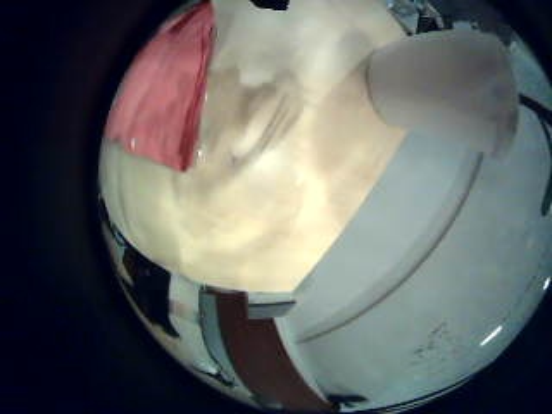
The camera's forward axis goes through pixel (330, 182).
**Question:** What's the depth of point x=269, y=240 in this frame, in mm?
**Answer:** 218

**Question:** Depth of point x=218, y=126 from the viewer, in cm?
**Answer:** 11.5

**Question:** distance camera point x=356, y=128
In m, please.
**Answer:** 0.204

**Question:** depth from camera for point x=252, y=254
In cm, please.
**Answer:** 21.2

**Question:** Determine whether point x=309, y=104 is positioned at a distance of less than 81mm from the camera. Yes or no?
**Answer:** No

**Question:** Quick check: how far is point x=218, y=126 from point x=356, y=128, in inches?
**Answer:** 7.9

